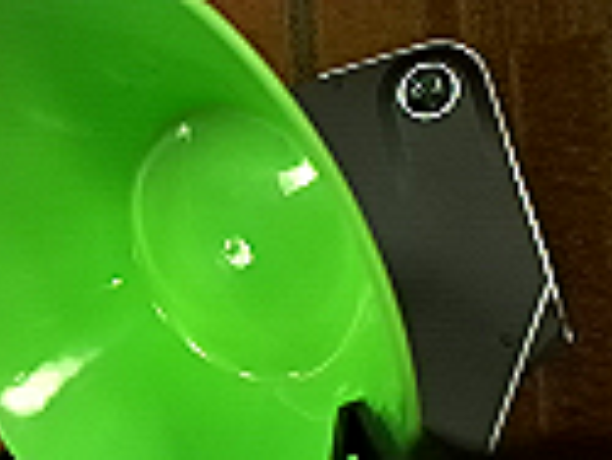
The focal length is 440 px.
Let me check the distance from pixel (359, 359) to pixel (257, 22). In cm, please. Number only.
87.2

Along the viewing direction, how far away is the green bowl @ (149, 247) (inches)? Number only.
7.1

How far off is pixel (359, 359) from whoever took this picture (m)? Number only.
0.140

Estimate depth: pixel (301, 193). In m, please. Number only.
0.149

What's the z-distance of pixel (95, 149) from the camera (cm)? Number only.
16.7

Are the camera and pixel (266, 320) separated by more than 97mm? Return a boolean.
True

